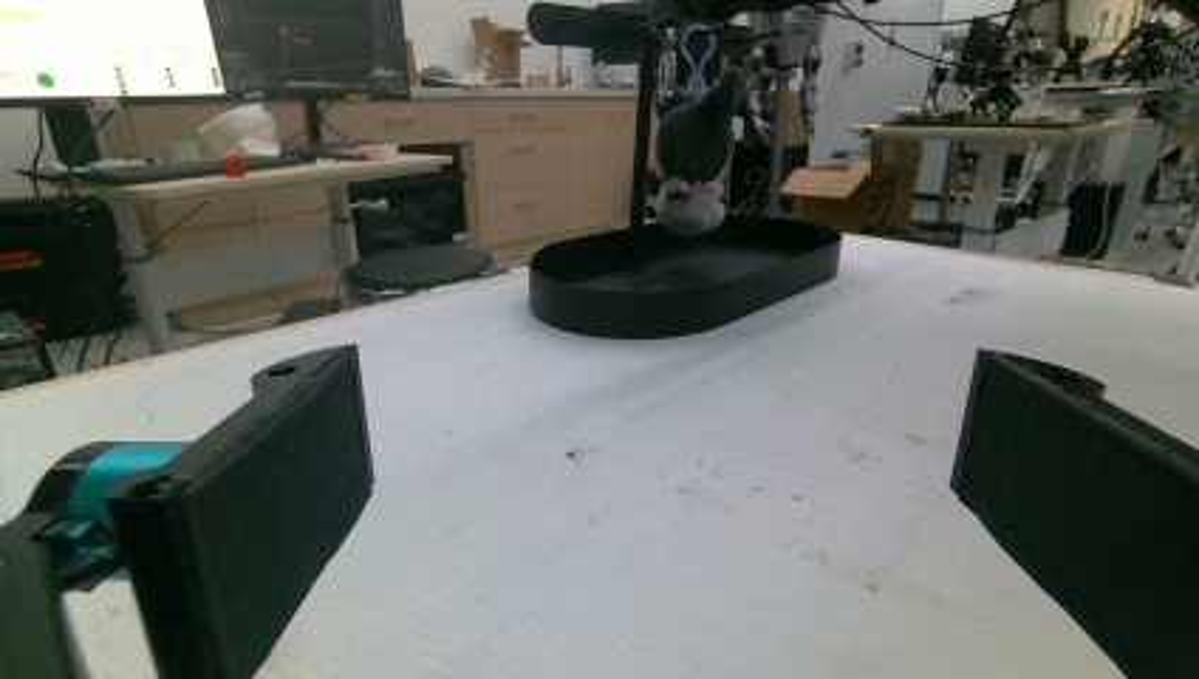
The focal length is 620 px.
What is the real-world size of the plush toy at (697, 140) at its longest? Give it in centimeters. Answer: 10.7 cm
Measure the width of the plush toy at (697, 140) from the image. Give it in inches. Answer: 2.4 in
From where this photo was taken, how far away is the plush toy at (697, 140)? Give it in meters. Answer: 0.476 m
